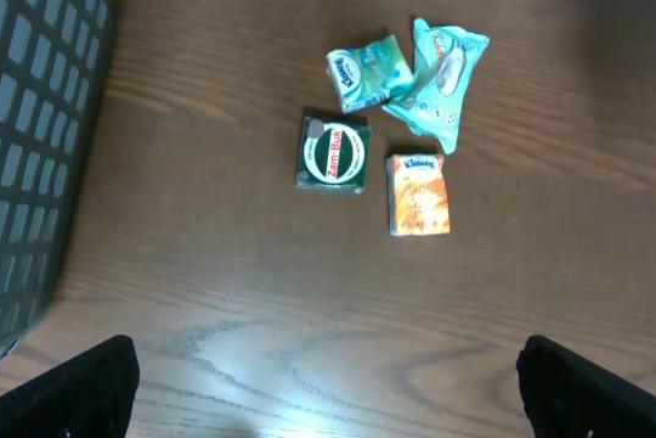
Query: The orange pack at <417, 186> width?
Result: 2.0 in
